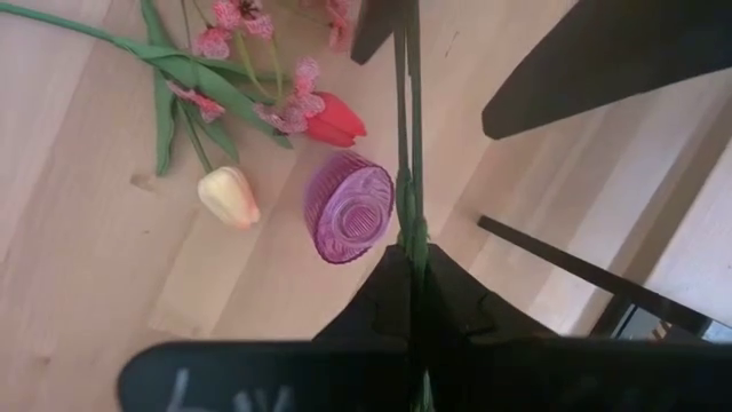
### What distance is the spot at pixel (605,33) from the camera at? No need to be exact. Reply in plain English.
It's roughly 9 centimetres from the lens.

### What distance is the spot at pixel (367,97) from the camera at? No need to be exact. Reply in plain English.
It's roughly 28 centimetres from the lens.

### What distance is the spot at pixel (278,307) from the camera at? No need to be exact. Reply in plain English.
It's roughly 30 centimetres from the lens.

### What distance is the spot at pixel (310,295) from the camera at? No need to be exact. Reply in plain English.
It's roughly 30 centimetres from the lens.

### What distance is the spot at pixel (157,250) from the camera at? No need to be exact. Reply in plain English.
It's roughly 26 centimetres from the lens.

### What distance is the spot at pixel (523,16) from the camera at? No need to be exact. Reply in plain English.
It's roughly 29 centimetres from the lens.

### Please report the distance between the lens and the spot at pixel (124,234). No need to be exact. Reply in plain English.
It's about 25 centimetres away.

